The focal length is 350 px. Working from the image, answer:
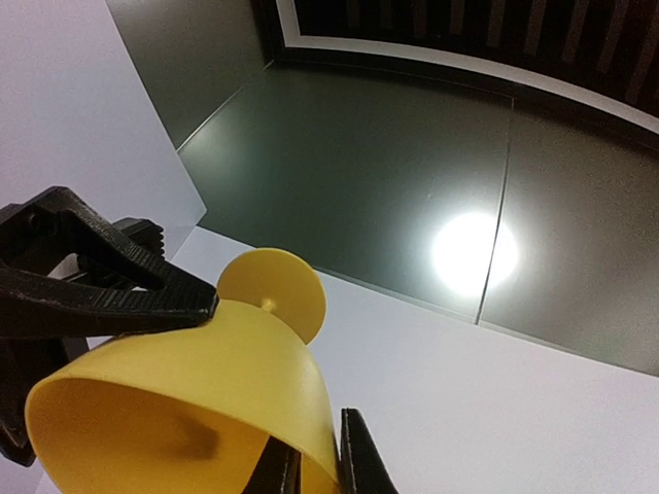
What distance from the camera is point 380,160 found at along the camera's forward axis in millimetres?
944

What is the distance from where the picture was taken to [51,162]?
0.426 meters

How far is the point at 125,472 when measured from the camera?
0.335 ft

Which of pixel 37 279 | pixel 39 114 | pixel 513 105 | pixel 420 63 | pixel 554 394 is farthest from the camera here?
pixel 420 63

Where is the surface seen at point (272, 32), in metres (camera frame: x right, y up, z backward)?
(-0.215, 0.926, -1.323)

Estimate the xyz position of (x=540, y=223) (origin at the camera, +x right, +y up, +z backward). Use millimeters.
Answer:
(534, 58, -757)

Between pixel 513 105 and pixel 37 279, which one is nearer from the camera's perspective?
pixel 37 279

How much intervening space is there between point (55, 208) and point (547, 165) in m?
1.089

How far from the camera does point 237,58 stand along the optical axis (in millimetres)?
1220

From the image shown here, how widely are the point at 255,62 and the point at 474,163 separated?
976 mm

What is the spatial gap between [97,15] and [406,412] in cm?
81.3

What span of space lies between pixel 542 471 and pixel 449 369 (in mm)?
253

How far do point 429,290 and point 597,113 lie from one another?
97.4cm

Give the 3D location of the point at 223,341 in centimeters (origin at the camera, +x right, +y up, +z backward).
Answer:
(-2.5, -2.4, -8.7)

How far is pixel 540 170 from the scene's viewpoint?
855 millimetres

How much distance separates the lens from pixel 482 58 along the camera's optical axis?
45.39 inches

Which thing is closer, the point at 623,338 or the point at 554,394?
the point at 554,394

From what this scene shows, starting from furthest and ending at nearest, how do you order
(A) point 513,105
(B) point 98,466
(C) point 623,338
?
(A) point 513,105
(C) point 623,338
(B) point 98,466

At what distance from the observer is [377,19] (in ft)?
4.103

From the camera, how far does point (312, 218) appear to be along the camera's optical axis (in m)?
0.852

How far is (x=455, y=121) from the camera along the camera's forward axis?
100.9cm

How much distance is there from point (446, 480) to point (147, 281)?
0.558m

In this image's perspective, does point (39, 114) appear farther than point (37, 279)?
Yes
